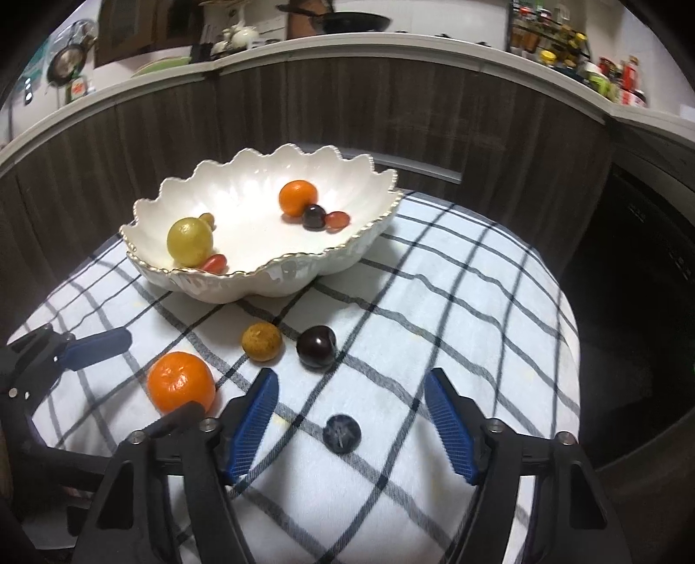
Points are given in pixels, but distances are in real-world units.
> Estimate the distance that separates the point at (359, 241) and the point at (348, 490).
The distance from the point at (359, 241) to the point at (348, 490) is 153 millimetres.
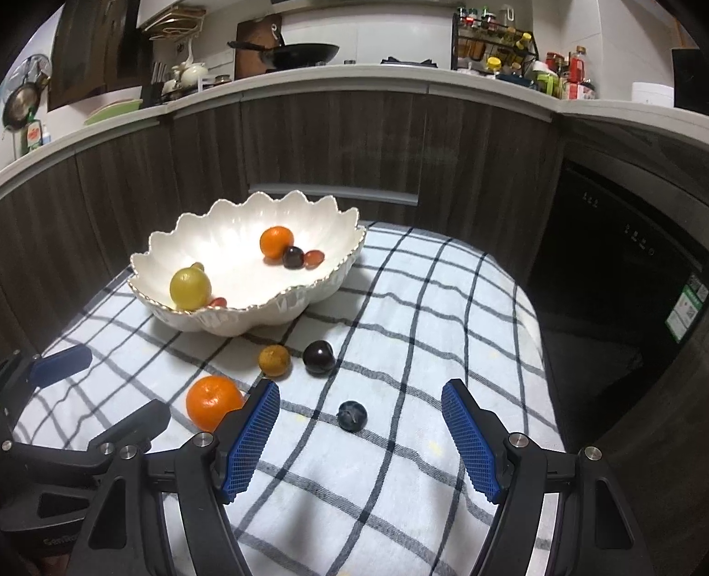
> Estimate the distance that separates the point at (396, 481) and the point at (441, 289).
The distance from the point at (396, 481) to the point at (441, 289) is 226 millimetres.
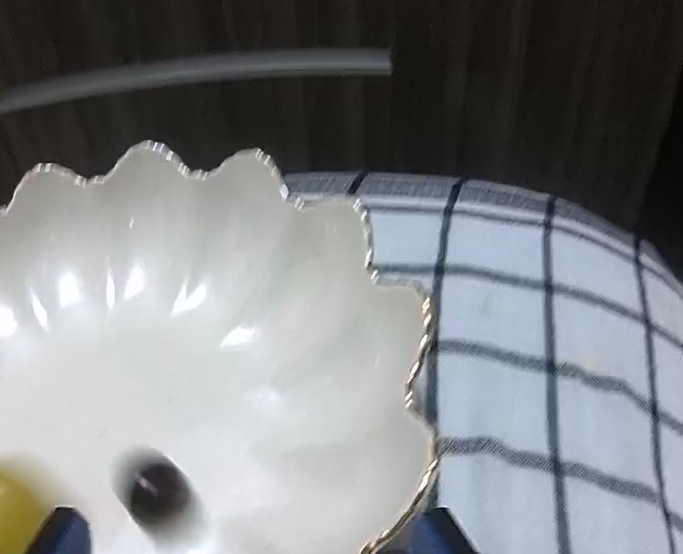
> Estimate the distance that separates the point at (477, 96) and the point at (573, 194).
The distance from the point at (477, 96) to the point at (573, 194) is 233 millimetres.
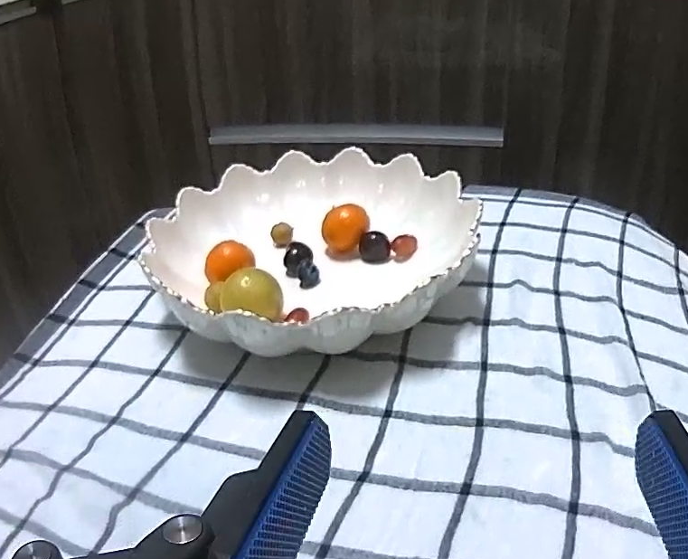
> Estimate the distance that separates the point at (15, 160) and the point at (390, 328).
The distance from the point at (15, 160) to the point at (390, 328) is 1017 millimetres.
